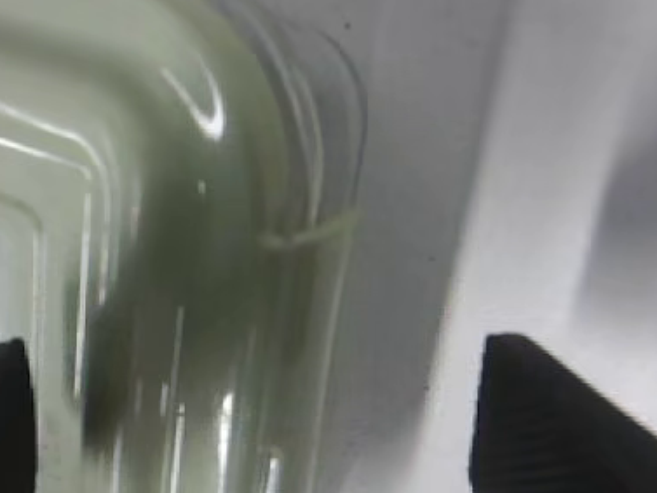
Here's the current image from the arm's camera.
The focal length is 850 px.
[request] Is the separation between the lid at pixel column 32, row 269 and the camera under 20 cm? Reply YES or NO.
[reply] YES.
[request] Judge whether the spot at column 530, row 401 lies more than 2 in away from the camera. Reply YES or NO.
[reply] YES.
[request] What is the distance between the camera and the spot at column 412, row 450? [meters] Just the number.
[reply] 0.174
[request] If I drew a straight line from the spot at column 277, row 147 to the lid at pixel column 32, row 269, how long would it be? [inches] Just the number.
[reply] 1.7
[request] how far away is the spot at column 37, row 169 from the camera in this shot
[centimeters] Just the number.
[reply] 12.0
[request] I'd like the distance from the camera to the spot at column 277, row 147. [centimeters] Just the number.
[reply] 11.6
